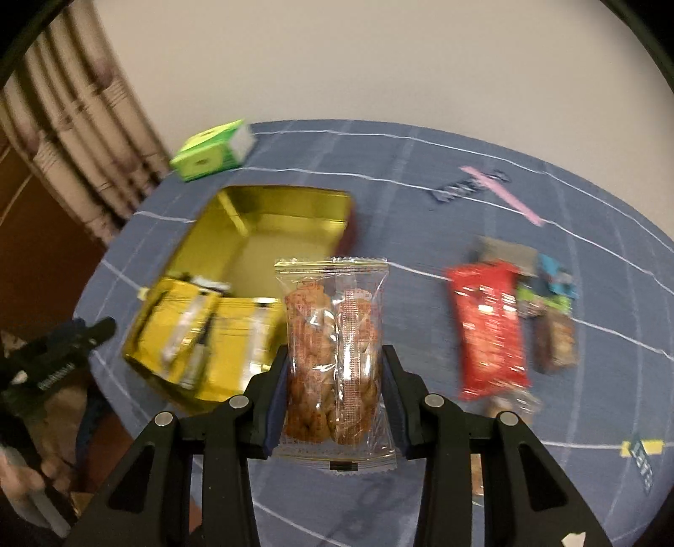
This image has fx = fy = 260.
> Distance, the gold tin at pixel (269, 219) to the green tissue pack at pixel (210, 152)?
20.9 centimeters.
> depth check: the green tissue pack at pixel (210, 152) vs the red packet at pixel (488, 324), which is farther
The green tissue pack.
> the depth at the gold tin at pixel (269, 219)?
30.3 centimeters.
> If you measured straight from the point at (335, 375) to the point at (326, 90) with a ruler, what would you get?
49.2 centimeters.
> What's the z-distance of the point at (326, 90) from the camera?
38.5 centimeters.
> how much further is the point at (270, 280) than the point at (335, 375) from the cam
15.7 centimeters.
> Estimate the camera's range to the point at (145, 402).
20.6 centimeters.
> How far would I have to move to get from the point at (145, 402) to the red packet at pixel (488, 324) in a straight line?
34.4 centimeters.
